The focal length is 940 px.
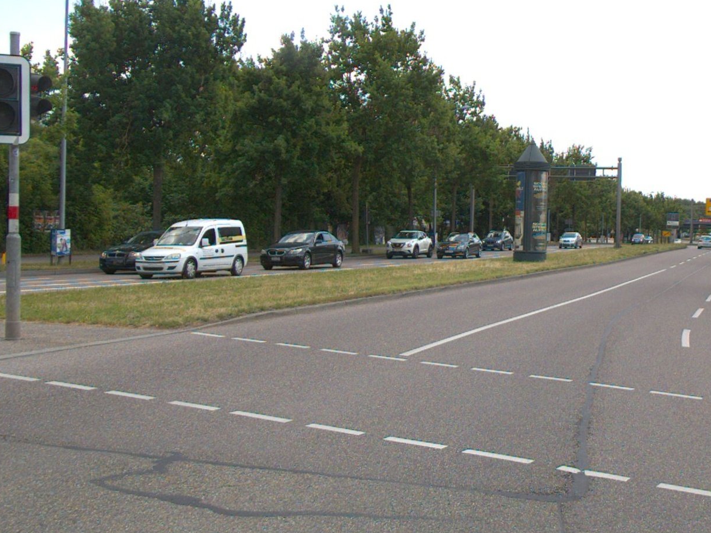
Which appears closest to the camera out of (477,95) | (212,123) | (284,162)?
(212,123)

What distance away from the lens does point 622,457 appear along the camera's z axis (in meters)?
6.69

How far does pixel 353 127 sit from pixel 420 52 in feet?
19.3

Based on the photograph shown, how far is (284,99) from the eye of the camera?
150 feet

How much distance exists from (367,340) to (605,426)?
17.7 feet

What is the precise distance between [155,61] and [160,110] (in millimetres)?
1779

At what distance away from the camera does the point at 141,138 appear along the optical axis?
120 ft

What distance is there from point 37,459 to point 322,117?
43611 mm

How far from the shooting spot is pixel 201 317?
545 inches

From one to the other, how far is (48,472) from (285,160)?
41610mm

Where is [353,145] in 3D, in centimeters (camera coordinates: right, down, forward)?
(-12, -589, 4844)

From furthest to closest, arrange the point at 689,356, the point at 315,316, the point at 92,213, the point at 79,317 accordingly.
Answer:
the point at 92,213 → the point at 315,316 → the point at 79,317 → the point at 689,356

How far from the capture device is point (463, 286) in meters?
24.3

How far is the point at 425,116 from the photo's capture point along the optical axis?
5217 cm

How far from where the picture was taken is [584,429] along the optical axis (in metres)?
7.56

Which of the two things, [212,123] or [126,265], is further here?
[212,123]

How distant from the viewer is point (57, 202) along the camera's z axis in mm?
41015

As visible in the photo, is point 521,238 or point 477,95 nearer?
point 521,238

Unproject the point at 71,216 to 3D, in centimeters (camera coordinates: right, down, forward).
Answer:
(-1218, -205, 4192)

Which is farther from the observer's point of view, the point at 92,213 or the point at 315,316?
the point at 92,213

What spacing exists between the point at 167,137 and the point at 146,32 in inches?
149

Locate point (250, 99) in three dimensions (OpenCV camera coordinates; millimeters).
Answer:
(-4968, -7529, 45236)

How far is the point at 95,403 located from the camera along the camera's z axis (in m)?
7.94
